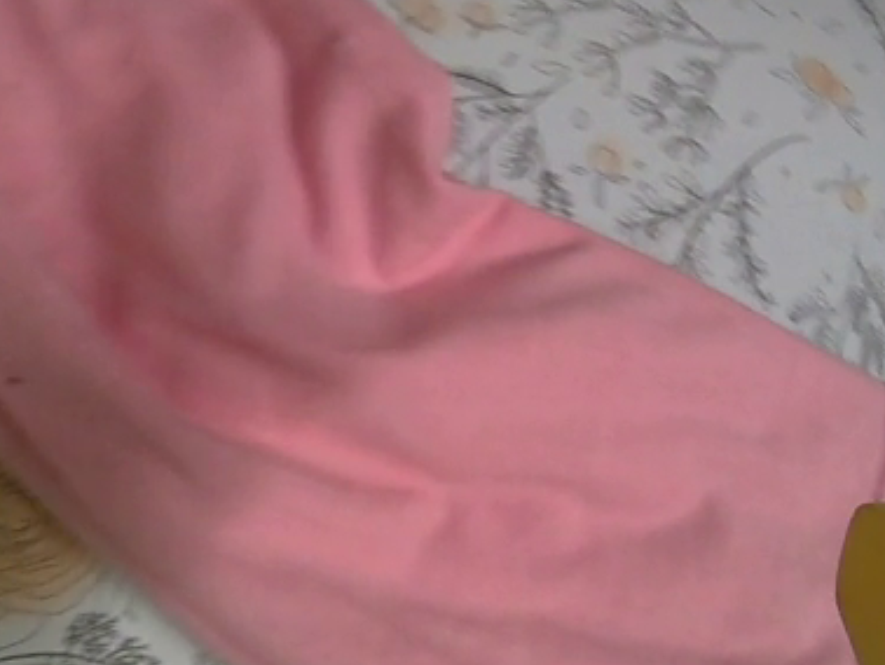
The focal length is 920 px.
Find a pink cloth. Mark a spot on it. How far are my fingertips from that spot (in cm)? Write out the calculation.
Where the fingertips would meet: pixel (383, 553), depth ≈ 9.4 cm
Pink cloth: pixel (495, 492), depth ≈ 21.5 cm
Forward = object depth - fingertip depth = 21.5 - 9.4 = 12.1 cm
Right of the fingertips ≈ 2.9 cm
Down from the fingertips ≈ 3.0 cm
Distance = √(forward² + right² + down²) = √(12.1² + 2.9² + 3.0²) = 12.8 cm
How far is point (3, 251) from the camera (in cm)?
19.4
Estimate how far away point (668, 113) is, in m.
0.272
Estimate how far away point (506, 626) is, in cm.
20.6
